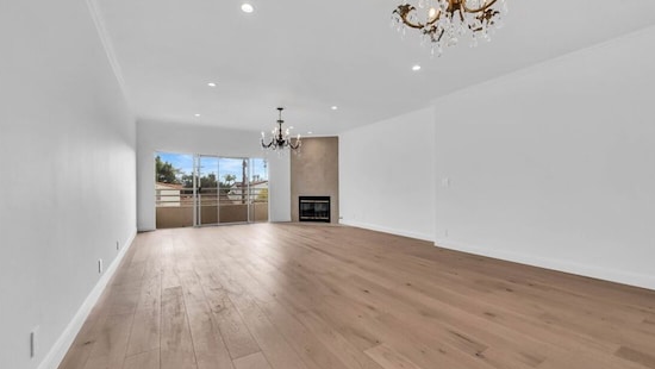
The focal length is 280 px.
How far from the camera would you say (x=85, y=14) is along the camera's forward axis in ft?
7.81

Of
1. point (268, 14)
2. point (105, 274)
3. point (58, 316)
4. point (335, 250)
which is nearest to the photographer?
point (58, 316)

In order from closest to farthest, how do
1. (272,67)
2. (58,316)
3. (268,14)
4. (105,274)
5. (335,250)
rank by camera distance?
1. (58,316)
2. (268,14)
3. (105,274)
4. (272,67)
5. (335,250)

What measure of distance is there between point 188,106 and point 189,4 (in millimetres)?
3599

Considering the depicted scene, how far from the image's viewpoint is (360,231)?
22.9 ft

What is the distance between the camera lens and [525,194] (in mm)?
3917

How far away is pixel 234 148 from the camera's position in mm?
8319

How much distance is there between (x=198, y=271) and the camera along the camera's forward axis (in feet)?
11.9

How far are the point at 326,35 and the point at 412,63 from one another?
4.48ft

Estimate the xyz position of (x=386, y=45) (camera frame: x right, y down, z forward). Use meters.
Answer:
(0.70, -1.63, 3.26)

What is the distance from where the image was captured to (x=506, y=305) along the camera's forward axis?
2.50 meters

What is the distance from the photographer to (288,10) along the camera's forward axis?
8.52 ft

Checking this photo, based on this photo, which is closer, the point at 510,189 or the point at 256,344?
the point at 256,344

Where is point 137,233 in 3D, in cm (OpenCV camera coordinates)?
(-451, 118, 674)

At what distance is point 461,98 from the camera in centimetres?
479

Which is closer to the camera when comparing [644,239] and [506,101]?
[644,239]

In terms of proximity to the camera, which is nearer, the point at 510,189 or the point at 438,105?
the point at 510,189

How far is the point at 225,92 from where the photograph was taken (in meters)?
4.84

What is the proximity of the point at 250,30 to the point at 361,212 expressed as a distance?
5.61 m

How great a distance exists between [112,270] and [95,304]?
1.03 metres

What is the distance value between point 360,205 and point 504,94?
14.5 ft

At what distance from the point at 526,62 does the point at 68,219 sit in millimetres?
5177

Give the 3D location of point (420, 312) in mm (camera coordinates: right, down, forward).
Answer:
(809, 1100, 2360)
